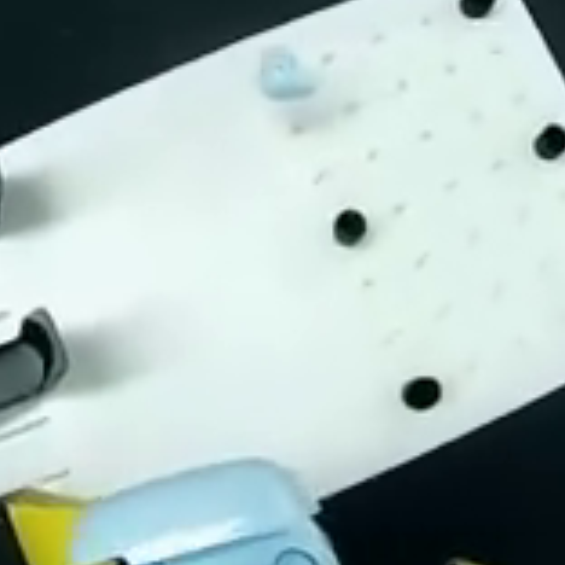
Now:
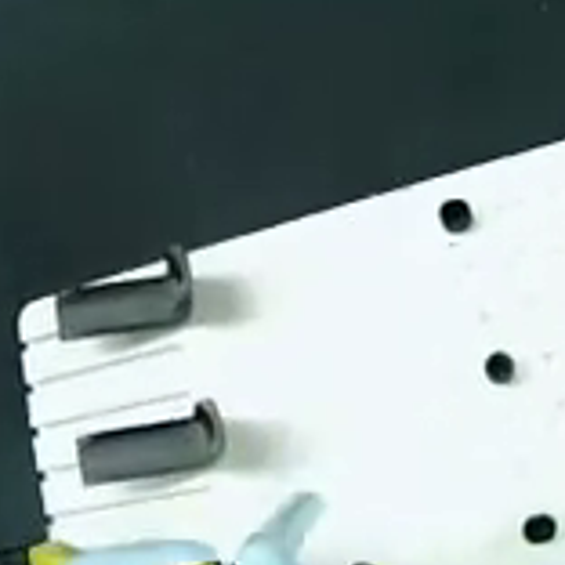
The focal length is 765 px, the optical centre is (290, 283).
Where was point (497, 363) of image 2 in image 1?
[347, 224]
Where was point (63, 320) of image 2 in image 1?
out of view
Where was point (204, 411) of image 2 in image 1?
[36, 325]
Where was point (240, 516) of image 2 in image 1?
[91, 440]
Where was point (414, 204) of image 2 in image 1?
[229, 69]
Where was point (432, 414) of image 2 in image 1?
[285, 288]
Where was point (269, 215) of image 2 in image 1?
[72, 100]
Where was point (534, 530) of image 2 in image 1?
[415, 396]
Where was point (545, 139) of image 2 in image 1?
out of view
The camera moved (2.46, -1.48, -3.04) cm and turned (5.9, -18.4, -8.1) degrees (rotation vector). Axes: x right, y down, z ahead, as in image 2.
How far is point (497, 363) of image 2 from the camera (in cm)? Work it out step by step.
Match in image 1: (347, 224)
Lens distortion: too large to triangulate
Estimated depth ≈ 26.6 cm
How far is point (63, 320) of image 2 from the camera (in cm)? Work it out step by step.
Match in image 1: out of view, so can't triangulate
Estimated depth ≈ 30.0 cm
